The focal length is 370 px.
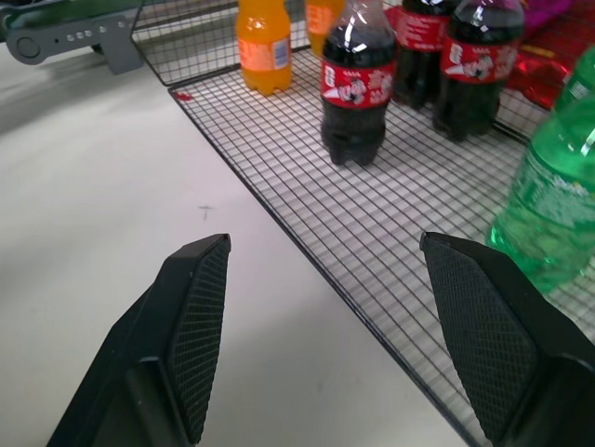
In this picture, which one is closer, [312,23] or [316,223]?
[316,223]

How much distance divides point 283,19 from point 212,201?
220 millimetres

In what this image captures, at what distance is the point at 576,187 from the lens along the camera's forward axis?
0.618 ft

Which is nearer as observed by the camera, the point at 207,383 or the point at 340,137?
the point at 207,383

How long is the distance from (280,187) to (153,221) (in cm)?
11.4

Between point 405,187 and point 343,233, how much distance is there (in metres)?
0.080

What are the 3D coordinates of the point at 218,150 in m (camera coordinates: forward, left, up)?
(0.372, 0.077, 0.072)

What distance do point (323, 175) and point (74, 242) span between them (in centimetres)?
22.1

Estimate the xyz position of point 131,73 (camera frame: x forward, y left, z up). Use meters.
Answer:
(0.500, 0.222, 0.202)

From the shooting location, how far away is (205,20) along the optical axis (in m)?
0.537

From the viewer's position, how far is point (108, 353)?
6.0 centimetres

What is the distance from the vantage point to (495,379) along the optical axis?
0.067 metres

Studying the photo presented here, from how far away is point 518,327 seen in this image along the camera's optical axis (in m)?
0.062

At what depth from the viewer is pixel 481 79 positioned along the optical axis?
317 millimetres

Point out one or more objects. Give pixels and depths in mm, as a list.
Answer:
- cola bottle (358, 88): 290 mm

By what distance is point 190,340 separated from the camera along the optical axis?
0.068 meters

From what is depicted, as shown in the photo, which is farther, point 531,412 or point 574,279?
point 574,279

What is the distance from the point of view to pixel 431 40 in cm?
34.8
